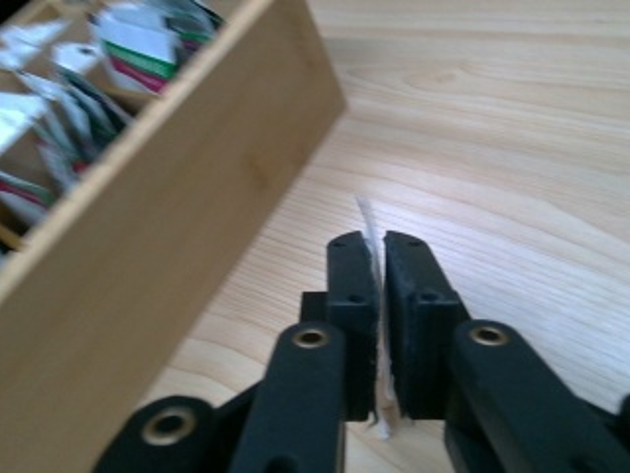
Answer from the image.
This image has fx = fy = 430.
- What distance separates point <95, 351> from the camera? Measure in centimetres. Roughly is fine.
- 16cm
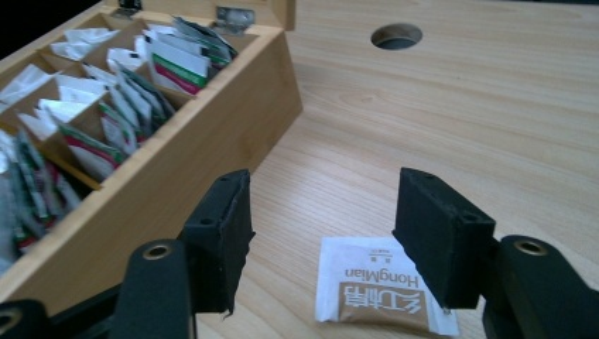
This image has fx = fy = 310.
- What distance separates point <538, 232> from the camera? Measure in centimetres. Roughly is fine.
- 17cm
